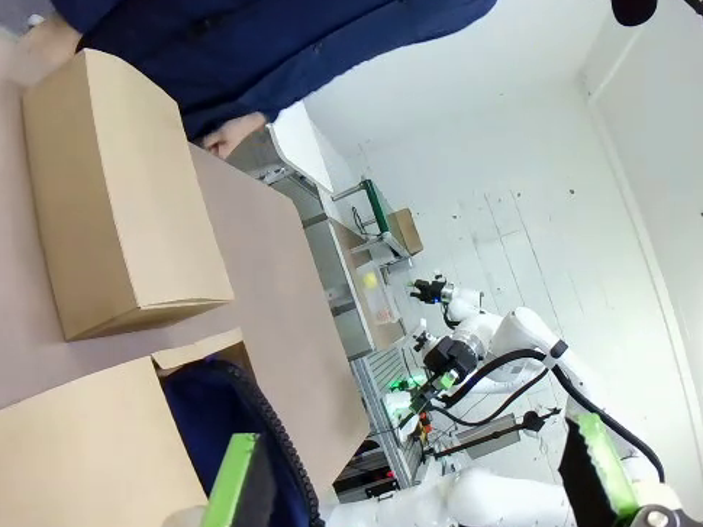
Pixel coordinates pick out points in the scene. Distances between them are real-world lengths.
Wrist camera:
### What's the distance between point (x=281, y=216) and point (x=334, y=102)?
205.0 cm

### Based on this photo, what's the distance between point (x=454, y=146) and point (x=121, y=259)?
324.8 cm

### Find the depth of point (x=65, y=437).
26.6 cm

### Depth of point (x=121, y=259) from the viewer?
37.5 cm

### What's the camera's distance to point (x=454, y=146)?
341.1 cm

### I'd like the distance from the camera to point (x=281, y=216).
114.1 cm

